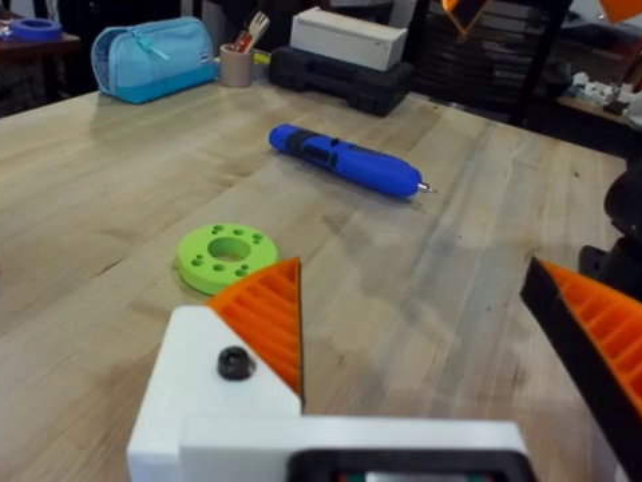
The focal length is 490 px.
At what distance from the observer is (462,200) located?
64.7 centimetres

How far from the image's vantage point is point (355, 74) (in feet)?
2.818

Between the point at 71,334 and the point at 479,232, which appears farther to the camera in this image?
the point at 479,232

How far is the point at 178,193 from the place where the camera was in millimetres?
541

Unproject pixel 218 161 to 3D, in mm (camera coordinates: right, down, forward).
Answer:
(-131, -102, 619)

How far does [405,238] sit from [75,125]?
456 mm

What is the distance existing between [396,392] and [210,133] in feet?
1.545

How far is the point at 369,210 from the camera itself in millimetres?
581

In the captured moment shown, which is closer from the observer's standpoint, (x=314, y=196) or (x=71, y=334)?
(x=71, y=334)

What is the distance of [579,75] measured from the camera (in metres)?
1.832

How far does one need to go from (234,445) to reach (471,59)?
1.912 meters

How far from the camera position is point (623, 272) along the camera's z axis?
0.453 meters

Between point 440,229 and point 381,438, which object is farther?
point 440,229

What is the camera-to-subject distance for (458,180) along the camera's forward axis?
2.287 ft

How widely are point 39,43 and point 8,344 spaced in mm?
1139

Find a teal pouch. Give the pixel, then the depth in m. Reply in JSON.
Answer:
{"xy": [154, 58], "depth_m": 0.730}

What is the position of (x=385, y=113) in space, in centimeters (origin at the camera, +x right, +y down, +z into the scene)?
(11.3, -22.4, 86.4)

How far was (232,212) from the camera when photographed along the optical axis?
52.6 cm
